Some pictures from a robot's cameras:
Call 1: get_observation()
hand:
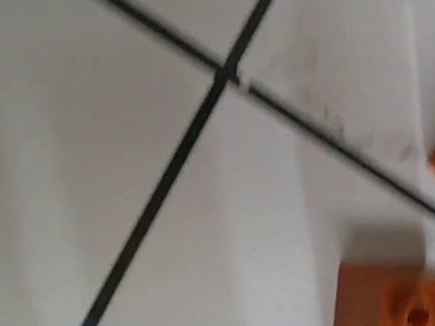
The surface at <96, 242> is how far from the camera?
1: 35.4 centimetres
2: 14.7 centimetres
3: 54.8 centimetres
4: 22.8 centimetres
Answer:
2: 14.7 centimetres
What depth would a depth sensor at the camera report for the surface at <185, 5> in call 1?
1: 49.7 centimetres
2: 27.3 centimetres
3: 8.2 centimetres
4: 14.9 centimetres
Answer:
4: 14.9 centimetres
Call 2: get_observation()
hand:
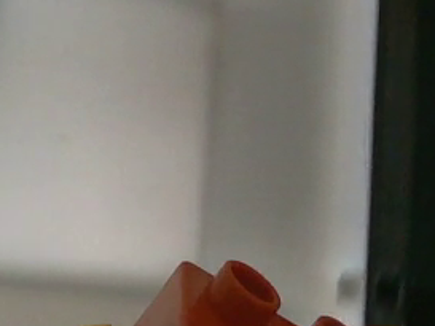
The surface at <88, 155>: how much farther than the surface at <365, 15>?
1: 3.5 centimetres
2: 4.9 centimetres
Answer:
2: 4.9 centimetres
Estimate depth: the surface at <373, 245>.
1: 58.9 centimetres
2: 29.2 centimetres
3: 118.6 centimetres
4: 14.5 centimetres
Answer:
4: 14.5 centimetres
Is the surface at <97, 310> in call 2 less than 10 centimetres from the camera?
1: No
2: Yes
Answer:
1: No
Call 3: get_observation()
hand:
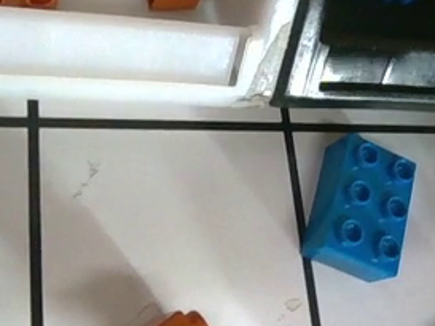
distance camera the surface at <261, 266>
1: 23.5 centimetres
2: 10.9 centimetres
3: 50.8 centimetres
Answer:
1: 23.5 centimetres
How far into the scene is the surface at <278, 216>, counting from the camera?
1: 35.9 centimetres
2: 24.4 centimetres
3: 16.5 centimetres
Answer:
2: 24.4 centimetres
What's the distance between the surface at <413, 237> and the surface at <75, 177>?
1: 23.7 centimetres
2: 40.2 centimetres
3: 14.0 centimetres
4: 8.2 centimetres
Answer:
3: 14.0 centimetres
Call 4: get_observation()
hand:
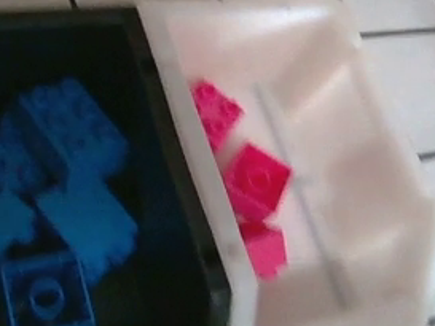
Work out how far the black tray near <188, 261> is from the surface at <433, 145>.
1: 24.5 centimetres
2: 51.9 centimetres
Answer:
1: 24.5 centimetres
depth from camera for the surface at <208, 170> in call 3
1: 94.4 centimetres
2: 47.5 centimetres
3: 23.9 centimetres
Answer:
3: 23.9 centimetres
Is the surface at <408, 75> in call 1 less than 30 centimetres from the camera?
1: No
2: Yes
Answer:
2: Yes
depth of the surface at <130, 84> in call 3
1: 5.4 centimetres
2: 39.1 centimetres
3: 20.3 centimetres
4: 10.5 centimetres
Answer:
3: 20.3 centimetres
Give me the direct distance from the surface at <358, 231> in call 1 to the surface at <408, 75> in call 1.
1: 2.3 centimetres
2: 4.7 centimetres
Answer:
2: 4.7 centimetres
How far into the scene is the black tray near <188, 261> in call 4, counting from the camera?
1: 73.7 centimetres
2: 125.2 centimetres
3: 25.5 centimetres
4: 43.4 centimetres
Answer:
3: 25.5 centimetres
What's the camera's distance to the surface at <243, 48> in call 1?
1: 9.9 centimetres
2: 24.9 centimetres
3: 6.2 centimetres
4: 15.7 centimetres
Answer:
4: 15.7 centimetres
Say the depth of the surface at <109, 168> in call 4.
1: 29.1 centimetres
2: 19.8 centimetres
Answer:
1: 29.1 centimetres
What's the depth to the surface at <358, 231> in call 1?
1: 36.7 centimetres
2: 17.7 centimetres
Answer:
2: 17.7 centimetres
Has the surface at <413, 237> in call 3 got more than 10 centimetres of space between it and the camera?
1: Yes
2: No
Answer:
1: Yes
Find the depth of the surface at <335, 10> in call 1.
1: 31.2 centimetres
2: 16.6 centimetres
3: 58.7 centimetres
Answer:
2: 16.6 centimetres
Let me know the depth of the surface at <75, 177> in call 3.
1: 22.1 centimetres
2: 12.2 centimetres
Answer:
1: 22.1 centimetres
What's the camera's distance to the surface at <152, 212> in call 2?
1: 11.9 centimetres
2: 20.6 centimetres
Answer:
2: 20.6 centimetres
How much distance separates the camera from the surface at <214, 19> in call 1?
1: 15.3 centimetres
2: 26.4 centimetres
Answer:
1: 15.3 centimetres
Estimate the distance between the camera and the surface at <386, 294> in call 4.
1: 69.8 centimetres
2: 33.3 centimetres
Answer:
2: 33.3 centimetres
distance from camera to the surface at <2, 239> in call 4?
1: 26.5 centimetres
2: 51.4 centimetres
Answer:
1: 26.5 centimetres
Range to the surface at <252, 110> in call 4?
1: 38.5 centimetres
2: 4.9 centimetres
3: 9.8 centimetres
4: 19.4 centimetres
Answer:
1: 38.5 centimetres
